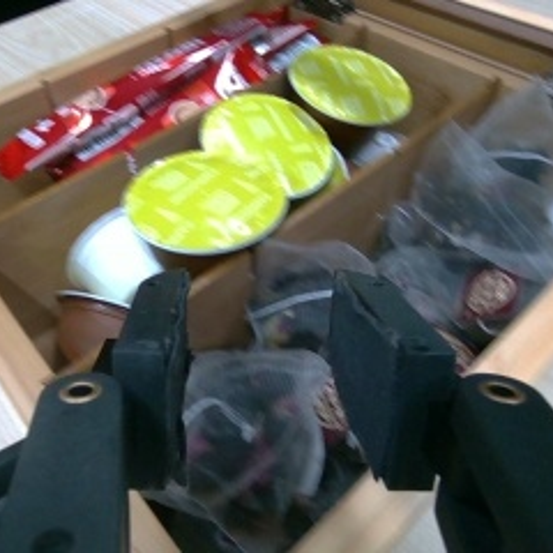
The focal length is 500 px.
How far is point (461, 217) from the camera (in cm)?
16.9
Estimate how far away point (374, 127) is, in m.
0.20
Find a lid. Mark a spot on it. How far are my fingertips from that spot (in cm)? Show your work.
Where the fingertips would meet: at (255, 305), depth ≈ 11.2 cm
Lid: at (203, 201), depth ≈ 15.9 cm
Forward = object depth − fingertip depth = 15.9 − 11.2 = 4.7 cm
Right of the fingertips ≈ -1.3 cm
Down from the fingertips ≈ -3.0 cm
Straight-line distance = √(forward² + right² + down²) = √(4.7² + (-1.3)² + (-3.0)²) = 5.7 cm
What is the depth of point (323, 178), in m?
0.19
